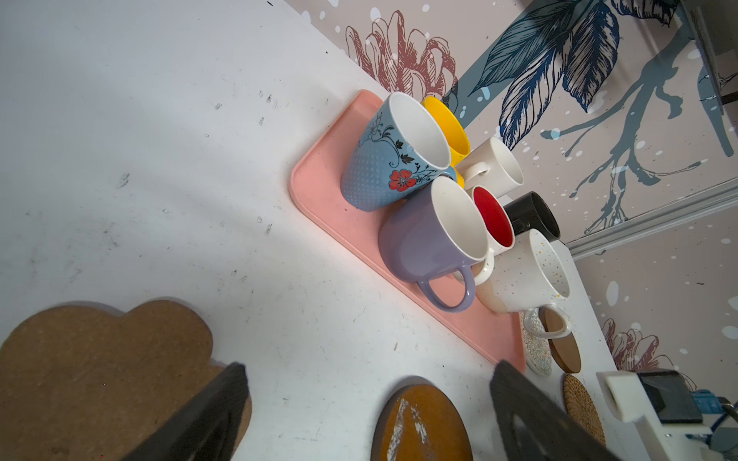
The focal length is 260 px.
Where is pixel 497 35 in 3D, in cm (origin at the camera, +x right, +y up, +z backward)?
(22.7, 30.8, -45.0)

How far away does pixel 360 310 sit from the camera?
0.247 metres

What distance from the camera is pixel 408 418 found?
0.708 ft

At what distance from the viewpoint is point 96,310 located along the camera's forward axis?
13.8 cm

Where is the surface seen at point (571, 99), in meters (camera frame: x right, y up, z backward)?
(0.409, 0.234, -0.518)

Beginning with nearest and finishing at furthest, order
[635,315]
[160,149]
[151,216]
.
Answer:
[151,216] < [160,149] < [635,315]

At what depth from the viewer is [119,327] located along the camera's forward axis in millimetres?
140

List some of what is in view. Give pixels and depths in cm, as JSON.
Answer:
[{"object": "lavender cup", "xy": [428, 239], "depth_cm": 24.0}, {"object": "tan coaster", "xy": [100, 370], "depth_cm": 13.0}]

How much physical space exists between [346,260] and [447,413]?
164 mm

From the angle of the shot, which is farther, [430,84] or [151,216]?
[430,84]

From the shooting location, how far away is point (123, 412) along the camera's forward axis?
12.9 centimetres

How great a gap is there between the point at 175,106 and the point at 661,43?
0.723 m

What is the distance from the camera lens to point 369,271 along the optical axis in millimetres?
274

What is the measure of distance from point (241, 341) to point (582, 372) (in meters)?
0.609

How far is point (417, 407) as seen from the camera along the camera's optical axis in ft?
0.741

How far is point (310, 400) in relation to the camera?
18.7 cm

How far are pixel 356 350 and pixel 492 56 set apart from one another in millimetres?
520
